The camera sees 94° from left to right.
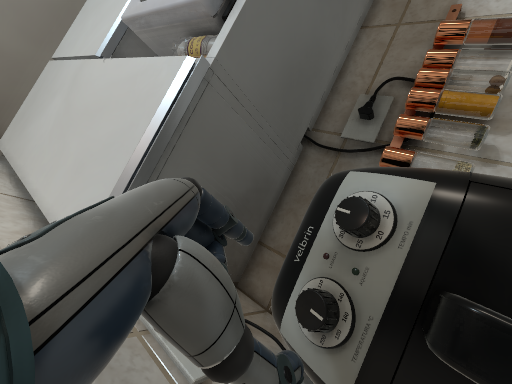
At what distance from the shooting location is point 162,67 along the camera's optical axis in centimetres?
39.3

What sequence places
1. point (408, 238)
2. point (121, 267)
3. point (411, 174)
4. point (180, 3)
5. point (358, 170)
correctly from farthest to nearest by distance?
point (180, 3), point (358, 170), point (411, 174), point (408, 238), point (121, 267)

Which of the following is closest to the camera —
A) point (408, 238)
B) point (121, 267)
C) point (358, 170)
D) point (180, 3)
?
point (121, 267)

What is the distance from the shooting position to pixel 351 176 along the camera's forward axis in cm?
29.0

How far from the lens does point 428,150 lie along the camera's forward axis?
507 millimetres

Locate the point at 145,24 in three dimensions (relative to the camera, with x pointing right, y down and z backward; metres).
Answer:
(-0.234, -0.354, -0.505)

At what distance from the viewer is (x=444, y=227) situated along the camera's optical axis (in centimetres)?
20.4

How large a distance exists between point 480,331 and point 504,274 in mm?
86

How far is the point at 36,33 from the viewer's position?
0.949 m

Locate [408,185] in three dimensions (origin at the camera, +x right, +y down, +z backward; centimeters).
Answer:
(15.1, -0.6, -23.7)

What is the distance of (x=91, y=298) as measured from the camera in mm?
53

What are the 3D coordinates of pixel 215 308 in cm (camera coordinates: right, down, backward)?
(-1.4, 3.9, -8.0)

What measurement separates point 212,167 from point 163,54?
0.377m

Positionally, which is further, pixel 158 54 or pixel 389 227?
pixel 158 54

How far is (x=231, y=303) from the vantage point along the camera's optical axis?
0.282 ft

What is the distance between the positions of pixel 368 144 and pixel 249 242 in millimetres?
493

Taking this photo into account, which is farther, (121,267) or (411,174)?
(411,174)

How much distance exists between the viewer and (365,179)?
0.892ft

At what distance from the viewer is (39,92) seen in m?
0.757

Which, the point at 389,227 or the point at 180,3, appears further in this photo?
the point at 180,3

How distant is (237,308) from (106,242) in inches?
2.02

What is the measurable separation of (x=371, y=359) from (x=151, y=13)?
62.6 centimetres

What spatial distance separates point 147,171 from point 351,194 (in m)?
0.269
